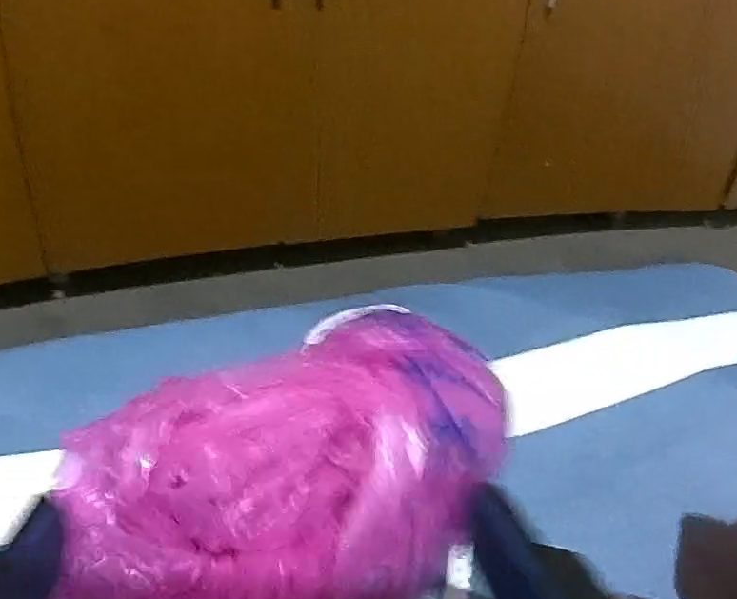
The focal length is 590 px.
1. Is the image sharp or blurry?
Somewhat blurry
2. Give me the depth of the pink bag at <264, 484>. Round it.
9 centimetres
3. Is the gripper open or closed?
Open
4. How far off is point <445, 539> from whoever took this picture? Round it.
11 centimetres
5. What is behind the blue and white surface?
Brown wooden cabinets
